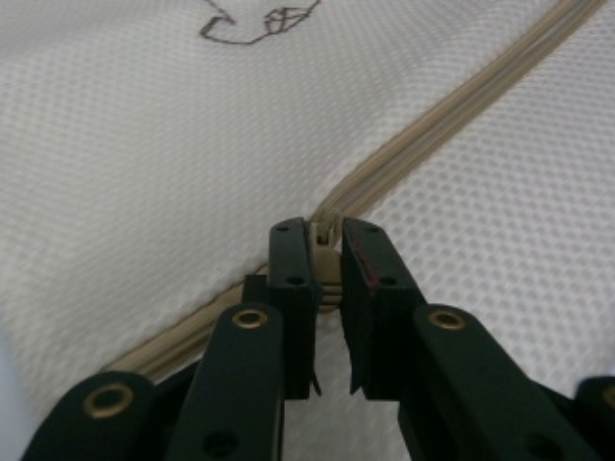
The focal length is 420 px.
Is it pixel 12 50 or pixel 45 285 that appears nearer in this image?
pixel 45 285

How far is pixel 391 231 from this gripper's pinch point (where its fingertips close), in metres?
0.028

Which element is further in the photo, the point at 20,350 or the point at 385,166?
the point at 385,166

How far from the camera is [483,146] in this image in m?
0.160

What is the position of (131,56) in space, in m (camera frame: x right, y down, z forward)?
(-0.075, -0.074, 0.174)

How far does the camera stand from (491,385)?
5.6 centimetres

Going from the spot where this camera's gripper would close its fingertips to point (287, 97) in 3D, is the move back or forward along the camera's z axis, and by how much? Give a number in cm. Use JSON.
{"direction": "forward", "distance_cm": 5.6}

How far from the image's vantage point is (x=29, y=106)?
15.3cm

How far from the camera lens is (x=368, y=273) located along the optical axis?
7.9cm

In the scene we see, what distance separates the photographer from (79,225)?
12.2 cm

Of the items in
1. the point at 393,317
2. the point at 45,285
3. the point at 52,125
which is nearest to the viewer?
the point at 393,317

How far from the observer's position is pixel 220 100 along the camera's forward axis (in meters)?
0.169

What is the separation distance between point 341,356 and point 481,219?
6.6cm

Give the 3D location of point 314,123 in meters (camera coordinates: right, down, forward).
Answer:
(0.002, -0.041, 0.160)

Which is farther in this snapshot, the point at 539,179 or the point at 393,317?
the point at 539,179

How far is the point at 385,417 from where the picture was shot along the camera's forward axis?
9.7 centimetres

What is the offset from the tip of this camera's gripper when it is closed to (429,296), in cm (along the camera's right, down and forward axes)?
(3.0, 1.0, 0.0)

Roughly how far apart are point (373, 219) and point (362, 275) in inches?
2.15

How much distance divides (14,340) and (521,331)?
12.6 cm

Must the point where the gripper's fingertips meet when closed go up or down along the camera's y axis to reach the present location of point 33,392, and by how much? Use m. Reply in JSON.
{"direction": "down", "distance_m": 0.029}

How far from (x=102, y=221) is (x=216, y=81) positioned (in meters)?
0.082

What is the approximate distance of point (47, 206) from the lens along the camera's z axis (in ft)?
0.409

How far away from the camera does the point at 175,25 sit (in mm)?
185

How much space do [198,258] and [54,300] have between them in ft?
0.124

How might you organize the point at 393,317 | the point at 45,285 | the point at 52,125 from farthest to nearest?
the point at 52,125 > the point at 45,285 > the point at 393,317

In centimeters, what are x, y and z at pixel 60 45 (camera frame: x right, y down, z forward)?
(-10.5, -7.9, 17.0)

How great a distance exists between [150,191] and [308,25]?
112 mm
